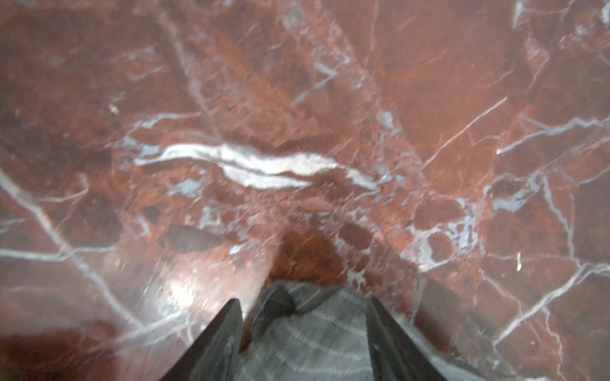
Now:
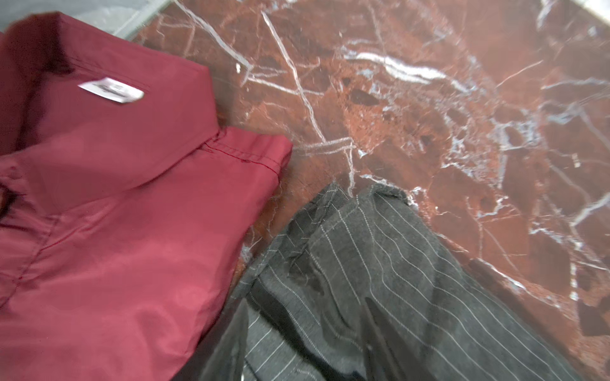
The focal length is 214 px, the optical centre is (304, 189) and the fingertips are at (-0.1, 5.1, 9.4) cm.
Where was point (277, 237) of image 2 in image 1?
out of view
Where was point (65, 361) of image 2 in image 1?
out of view
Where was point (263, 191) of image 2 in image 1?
out of view
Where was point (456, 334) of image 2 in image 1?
out of view
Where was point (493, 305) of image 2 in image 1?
out of view
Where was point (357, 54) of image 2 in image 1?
[161, 150]
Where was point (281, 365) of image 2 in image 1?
out of view
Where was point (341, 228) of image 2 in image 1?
out of view
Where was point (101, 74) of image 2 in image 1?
out of view
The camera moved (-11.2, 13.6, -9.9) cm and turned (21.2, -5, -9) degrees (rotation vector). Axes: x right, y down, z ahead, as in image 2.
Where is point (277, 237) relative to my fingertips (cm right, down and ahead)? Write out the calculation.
Same point in image 1: out of view, so can't triangulate
Depth ≈ 16.3 cm
Right of the camera ≈ -2.0 cm
Down from the camera ≈ 3.4 cm
From the fingertips = (right, down, depth) − fingertips = (-2.0, 3.4, 16.3) − (-0.1, 5.1, 9.4) = (-1.9, -1.7, 6.9) cm
Between the fingers? no
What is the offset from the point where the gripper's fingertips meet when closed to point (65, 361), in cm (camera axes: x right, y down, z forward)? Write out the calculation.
Same point in image 1: out of view, so can't triangulate
Depth ≈ 13.2 cm
Right of the camera ≈ -14.7 cm
Down from the camera ≈ 9.9 cm
From the fingertips = (right, down, depth) − fingertips = (-14.7, 9.9, 13.2) − (-0.1, 5.1, 9.4) = (-14.6, 4.8, 3.8) cm
Between the fingers? no
